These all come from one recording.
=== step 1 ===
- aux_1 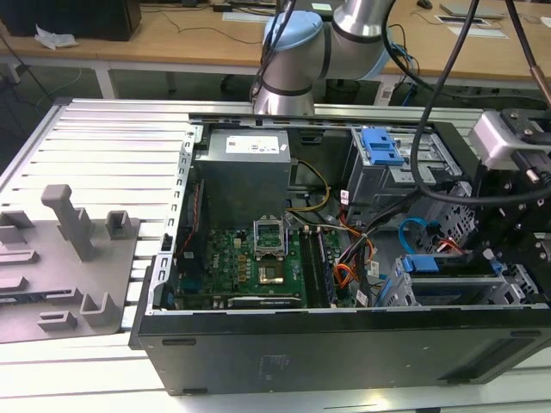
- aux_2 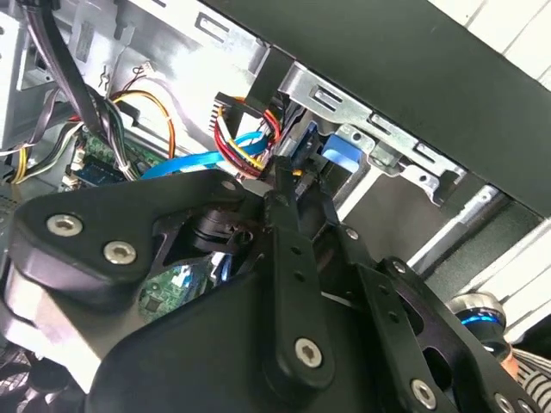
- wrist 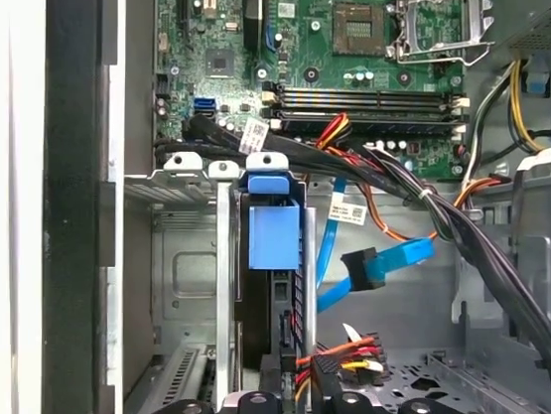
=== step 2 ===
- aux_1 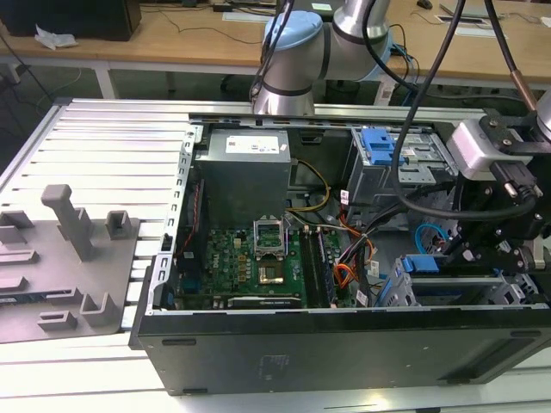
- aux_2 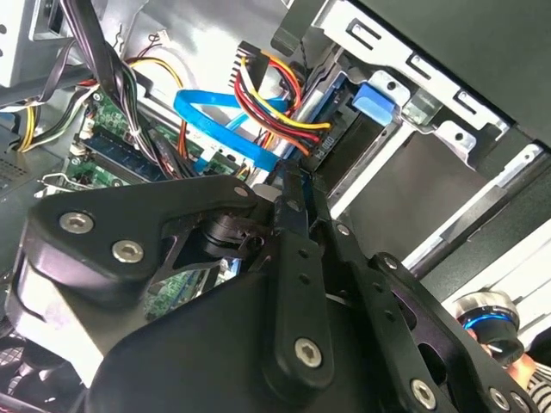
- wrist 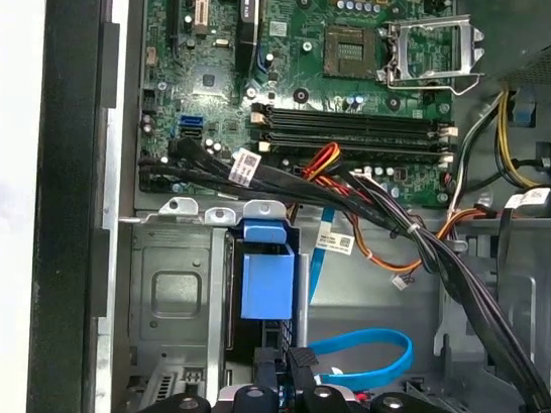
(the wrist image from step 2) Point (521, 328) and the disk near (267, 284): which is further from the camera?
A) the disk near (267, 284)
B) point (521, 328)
B)
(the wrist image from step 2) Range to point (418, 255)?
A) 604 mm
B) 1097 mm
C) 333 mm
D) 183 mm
C)
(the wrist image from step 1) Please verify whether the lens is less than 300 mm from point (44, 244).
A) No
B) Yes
B)
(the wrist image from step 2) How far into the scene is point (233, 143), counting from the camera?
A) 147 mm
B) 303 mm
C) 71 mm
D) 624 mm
B)
